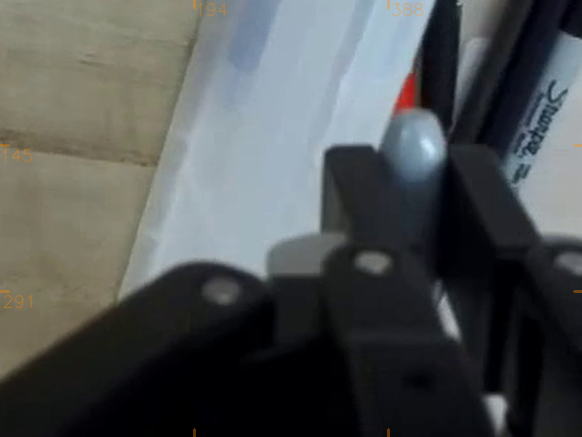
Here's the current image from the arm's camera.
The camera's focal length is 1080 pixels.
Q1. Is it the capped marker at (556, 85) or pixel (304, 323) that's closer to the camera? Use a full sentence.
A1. Checking the capped marker at (556, 85) against pixel (304, 323), the one with less depth is pixel (304, 323).

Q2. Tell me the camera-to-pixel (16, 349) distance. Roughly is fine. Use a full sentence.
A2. In camera coordinates, pixel (16, 349) has a depth of 36 cm.

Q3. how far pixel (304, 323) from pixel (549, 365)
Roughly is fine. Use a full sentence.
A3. Between pixel (304, 323) and pixel (549, 365), the distance is 3 cm.

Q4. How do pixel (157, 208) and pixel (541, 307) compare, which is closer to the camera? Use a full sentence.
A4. Pixel (157, 208) and pixel (541, 307) differ in depth, and the closer of them is pixel (541, 307).

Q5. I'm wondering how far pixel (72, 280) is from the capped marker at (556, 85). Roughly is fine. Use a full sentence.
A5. In the real scene, the capped marker at (556, 85) and pixel (72, 280) are separated by 17 cm, point to point.

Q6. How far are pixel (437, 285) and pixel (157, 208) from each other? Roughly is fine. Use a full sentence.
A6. From pixel (437, 285) to pixel (157, 208) it is 19 cm.

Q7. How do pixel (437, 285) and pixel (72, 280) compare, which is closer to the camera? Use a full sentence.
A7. Of pixel (437, 285) and pixel (72, 280), the camera is closer to pixel (437, 285).

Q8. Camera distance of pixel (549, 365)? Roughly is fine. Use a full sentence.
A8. Pixel (549, 365) sits 12 cm from the camera.

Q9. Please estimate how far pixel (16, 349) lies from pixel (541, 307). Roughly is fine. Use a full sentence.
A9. The distance separating pixel (16, 349) and pixel (541, 307) is roughly 27 cm.

